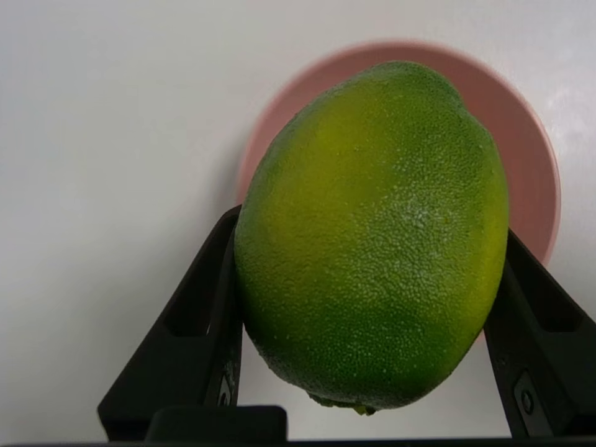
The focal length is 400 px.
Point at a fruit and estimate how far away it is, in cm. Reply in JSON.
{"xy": [370, 233], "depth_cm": 8.1}
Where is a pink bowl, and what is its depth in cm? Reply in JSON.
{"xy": [495, 101], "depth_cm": 19.2}
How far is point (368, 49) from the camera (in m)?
0.194
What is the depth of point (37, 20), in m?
0.271
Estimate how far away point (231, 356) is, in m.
0.092
